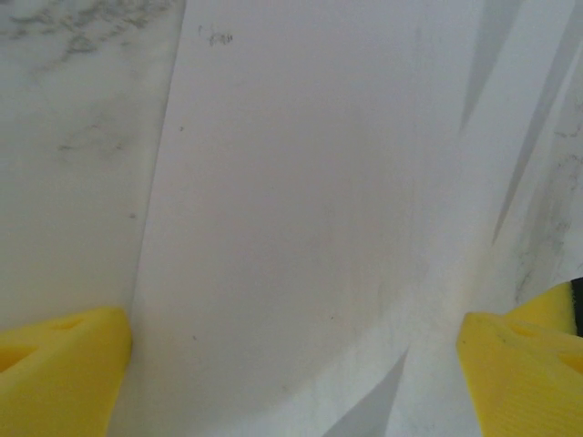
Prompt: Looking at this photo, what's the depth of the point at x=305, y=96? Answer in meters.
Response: The camera sees the point at x=305, y=96 at a depth of 0.12 m.

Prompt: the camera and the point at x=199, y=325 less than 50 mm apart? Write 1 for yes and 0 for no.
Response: 0

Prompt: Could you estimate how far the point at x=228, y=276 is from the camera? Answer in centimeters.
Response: Along the camera's viewing axis, the point at x=228, y=276 is 11 cm out.

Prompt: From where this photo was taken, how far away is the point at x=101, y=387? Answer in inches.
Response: Seen from the camera, the point at x=101, y=387 lies at a depth of 3 in.

